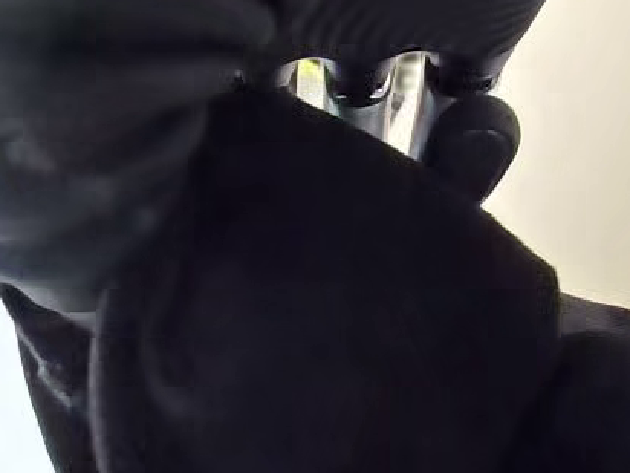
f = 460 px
What's the z-distance of point (269, 430) from the camera? [centimetres] Round it.

In this image, the depth of point (269, 430) is roughly 6 cm.

camera to point (424, 190) distance pls
[centimetres] Round it.

Point (424, 190) sits 7 cm from the camera.

Range to point (427, 377)? [centimetres] Round it.

The z-distance from the camera to point (427, 377) is 6 cm.

Estimate depth: point (276, 430). [centimetres] Round it.

Measured from the camera, point (276, 430) is 6 cm away.

